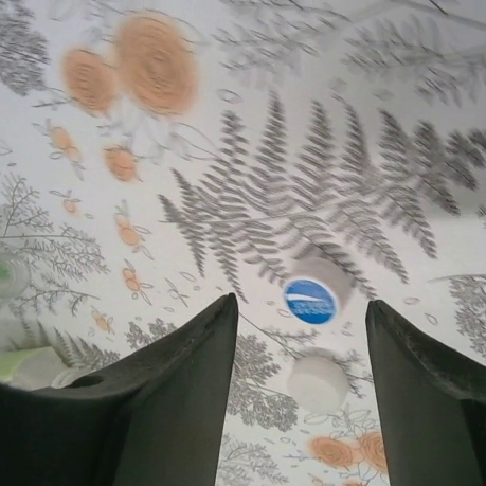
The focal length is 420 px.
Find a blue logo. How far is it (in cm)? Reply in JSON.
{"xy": [311, 300], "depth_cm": 18.6}
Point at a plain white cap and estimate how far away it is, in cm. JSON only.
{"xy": [317, 379], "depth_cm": 21.6}
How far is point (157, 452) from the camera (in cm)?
7.1
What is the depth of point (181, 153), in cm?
19.1
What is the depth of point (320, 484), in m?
0.291
